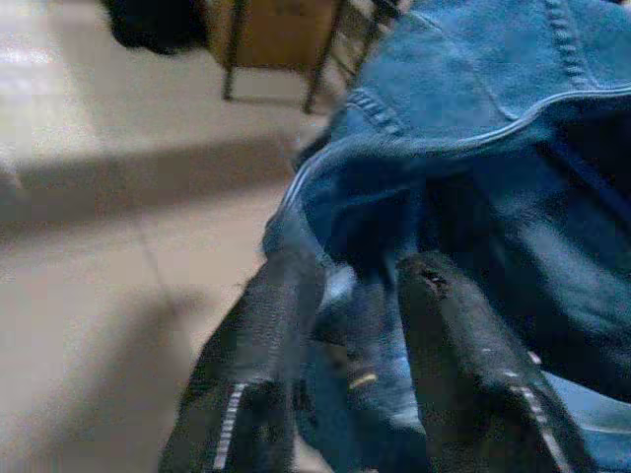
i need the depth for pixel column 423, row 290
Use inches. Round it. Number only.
3
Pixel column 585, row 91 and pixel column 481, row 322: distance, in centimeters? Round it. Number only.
18
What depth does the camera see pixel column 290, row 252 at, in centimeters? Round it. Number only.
9
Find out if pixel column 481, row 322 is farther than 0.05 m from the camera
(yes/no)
Yes.
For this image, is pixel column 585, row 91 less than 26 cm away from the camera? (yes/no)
Yes.
